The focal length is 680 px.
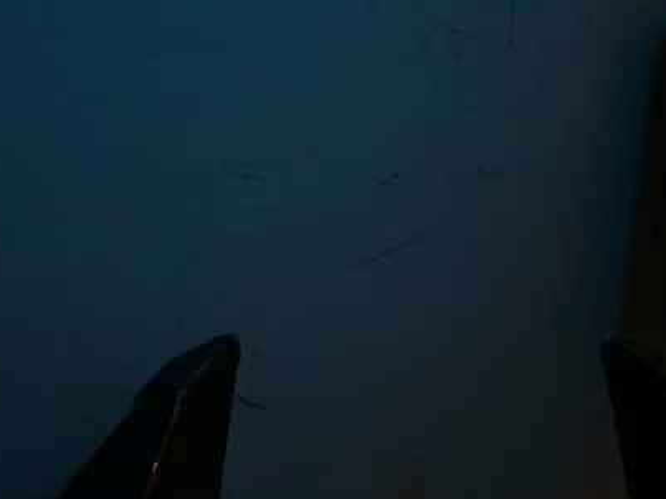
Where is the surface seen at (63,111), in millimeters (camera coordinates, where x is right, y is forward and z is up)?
(-40, 105, 21)

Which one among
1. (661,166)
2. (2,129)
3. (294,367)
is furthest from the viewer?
(661,166)

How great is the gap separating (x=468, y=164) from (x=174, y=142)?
71 mm

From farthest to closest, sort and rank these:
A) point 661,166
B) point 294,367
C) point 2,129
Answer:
point 661,166
point 294,367
point 2,129

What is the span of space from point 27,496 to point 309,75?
0.087 m

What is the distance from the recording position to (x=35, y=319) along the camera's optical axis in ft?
0.349

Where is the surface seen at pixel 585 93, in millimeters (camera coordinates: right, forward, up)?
(67, 175, 41)

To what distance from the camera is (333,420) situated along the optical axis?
0.475 feet

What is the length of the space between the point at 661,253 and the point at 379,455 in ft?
0.391

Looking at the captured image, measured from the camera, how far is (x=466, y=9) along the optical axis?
148 mm

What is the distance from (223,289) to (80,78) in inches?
1.67

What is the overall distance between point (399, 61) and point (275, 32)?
29 millimetres

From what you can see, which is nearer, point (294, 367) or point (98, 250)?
point (98, 250)

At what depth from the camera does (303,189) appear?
131 mm

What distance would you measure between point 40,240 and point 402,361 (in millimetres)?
82

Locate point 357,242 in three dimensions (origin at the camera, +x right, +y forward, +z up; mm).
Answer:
(5, 141, 1)

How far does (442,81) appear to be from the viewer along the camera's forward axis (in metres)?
0.147

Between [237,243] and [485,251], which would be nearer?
[237,243]

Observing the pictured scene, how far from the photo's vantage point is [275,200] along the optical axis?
0.128 metres

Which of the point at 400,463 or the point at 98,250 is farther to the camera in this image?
the point at 400,463

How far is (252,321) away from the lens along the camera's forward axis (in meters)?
0.129

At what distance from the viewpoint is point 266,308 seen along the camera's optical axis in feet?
0.428

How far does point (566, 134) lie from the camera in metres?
0.174
